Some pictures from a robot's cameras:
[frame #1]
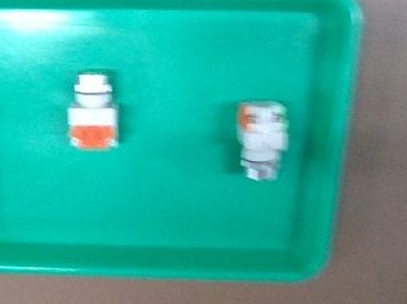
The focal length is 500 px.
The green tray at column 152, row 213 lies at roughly 46 cm from the camera.
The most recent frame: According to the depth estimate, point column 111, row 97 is 42 cm from the camera.
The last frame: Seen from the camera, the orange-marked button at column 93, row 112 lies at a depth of 39 cm.
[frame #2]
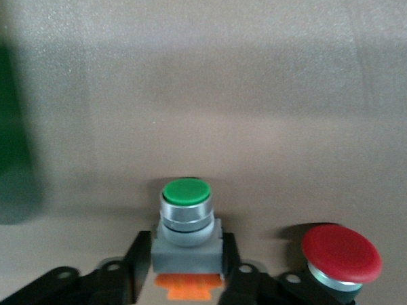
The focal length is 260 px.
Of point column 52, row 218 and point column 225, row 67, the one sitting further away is point column 52, row 218.
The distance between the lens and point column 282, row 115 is 13 cm.
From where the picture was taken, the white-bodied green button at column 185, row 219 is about 12 cm away.
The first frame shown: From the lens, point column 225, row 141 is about 44 cm away.
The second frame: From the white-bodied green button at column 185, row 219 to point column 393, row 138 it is 11 cm.
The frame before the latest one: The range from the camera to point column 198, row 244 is 47 cm.
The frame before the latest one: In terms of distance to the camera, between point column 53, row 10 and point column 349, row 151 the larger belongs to point column 349, row 151.
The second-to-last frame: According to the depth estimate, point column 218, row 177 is 45 cm from the camera.
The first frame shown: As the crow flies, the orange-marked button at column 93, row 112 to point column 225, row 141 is 12 cm.
